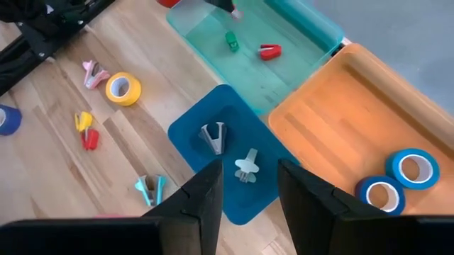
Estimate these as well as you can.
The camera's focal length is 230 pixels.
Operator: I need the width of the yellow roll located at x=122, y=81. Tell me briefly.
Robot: Just about 0.067m.
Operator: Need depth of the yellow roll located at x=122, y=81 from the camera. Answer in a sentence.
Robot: The yellow roll located at x=122, y=81 sits about 0.453m away.
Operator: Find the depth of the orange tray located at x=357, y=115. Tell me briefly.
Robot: About 0.385m from the camera.
